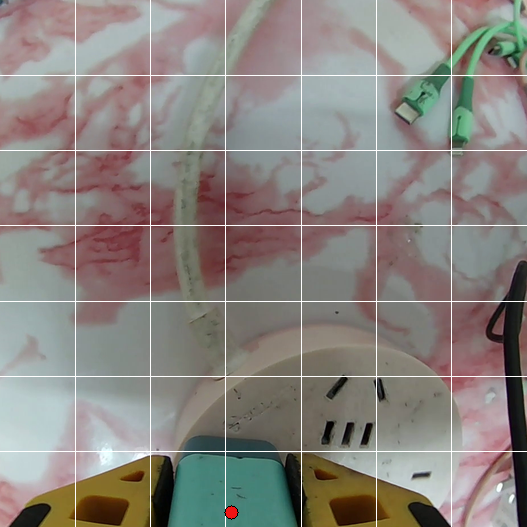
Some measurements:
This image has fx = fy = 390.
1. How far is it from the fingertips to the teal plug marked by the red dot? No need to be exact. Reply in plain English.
About 3 cm from the teal plug marked by the red dot.
